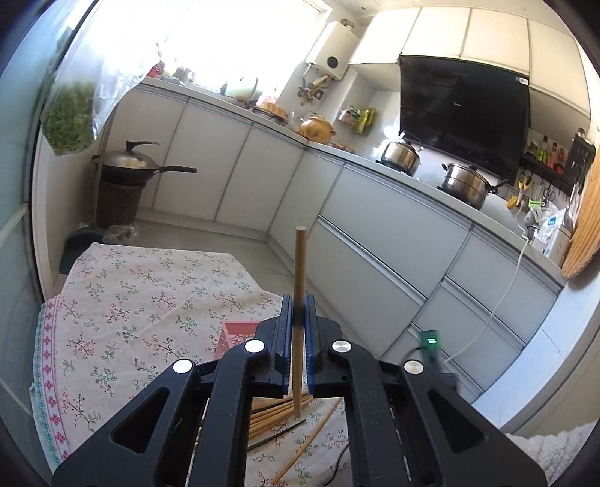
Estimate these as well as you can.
Operator: Depth check: is the dark stand near (119, 205) in front of pixel (437, 181) from the camera's point of view? (Y/N)
Robot: Y.
Operator: The floral tablecloth near (150, 296) — depth? Roughly is fine.
Robot: 41 centimetres.
Operator: Depth reading at pixel (227, 245)? Roughly is fine.
Robot: 137 centimetres.
